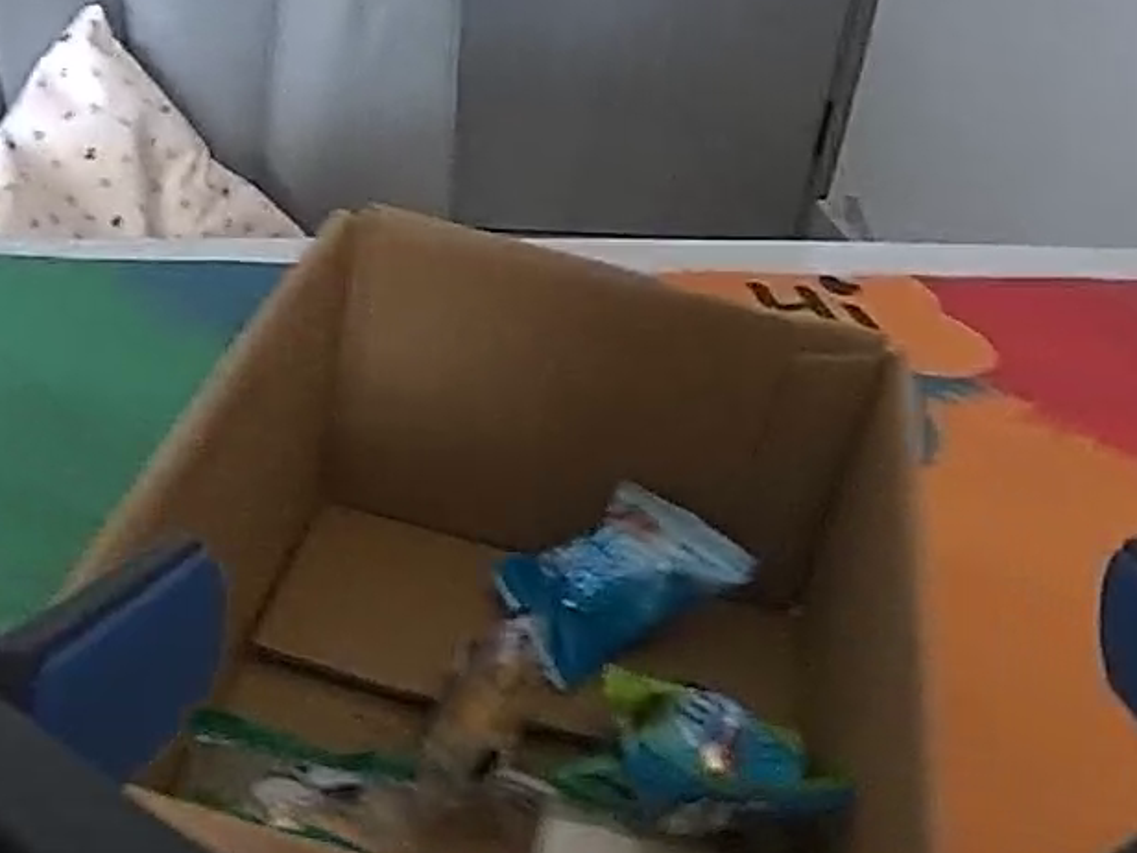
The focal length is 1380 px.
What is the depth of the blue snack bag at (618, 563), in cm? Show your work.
Physical size ≈ 3.3 cm
Opposite edges: (596, 525), (657, 629)
Apparent size = √((657 - 596)² + (629 - 525)²) = 121 px
Depth = focal length × physical size / apparent size = 1380 × 3.3 / 121 = 37.6 cm
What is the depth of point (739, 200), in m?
2.35
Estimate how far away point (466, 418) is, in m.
0.38
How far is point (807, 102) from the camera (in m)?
2.30
